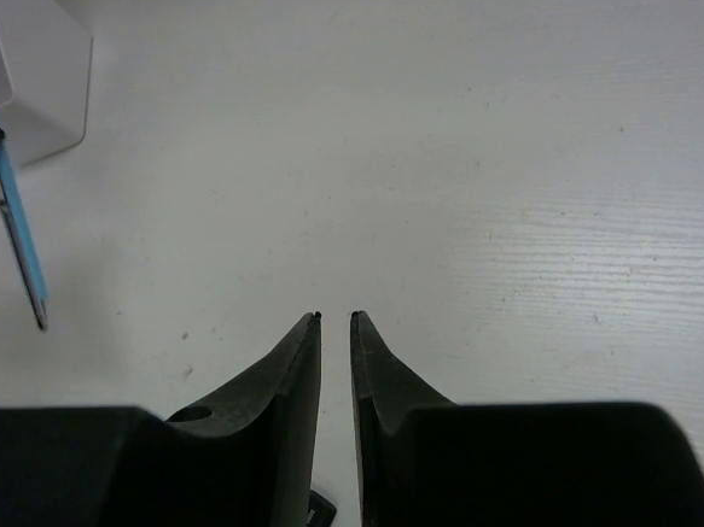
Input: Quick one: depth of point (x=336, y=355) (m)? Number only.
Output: 0.309
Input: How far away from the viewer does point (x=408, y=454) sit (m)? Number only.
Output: 0.034
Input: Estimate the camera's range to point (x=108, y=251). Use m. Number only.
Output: 0.404
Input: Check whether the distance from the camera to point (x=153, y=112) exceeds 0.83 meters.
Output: No.
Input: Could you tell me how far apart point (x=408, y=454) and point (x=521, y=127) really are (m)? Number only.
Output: 0.315
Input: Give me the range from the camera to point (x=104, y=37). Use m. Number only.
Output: 0.495
